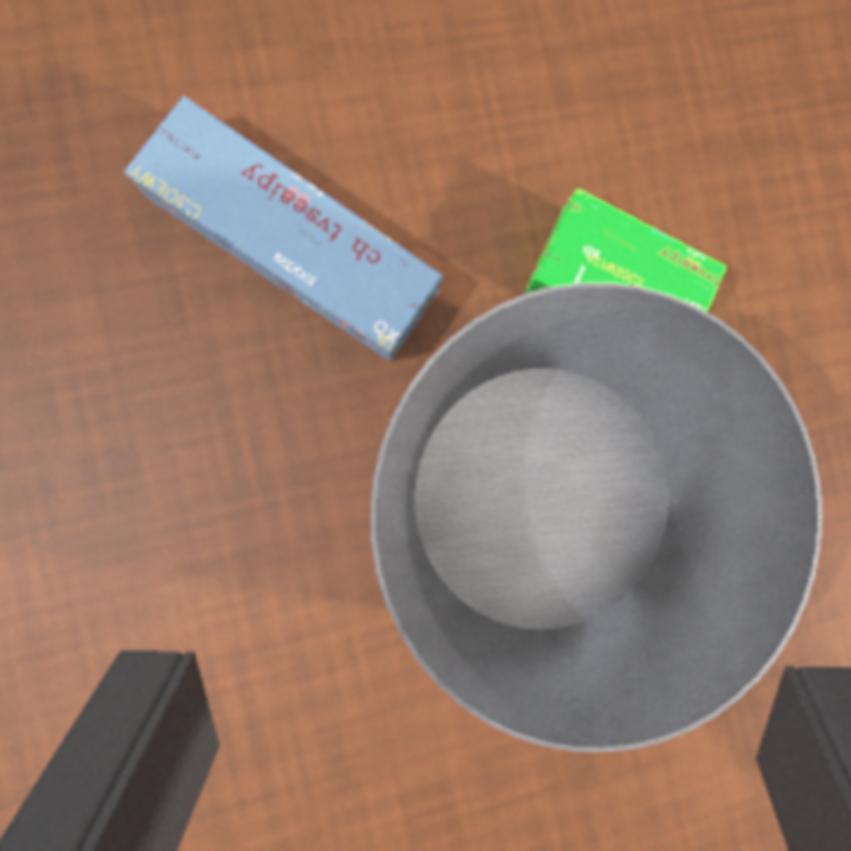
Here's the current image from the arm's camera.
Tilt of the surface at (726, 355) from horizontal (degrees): 81
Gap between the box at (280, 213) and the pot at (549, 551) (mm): 21
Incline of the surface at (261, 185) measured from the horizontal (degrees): 0
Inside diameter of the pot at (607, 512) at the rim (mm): 115
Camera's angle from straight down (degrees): 4
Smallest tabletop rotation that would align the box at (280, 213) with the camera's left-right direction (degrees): 34
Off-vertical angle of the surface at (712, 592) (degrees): 10
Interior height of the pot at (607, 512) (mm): 69
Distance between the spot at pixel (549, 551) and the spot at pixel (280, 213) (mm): 142
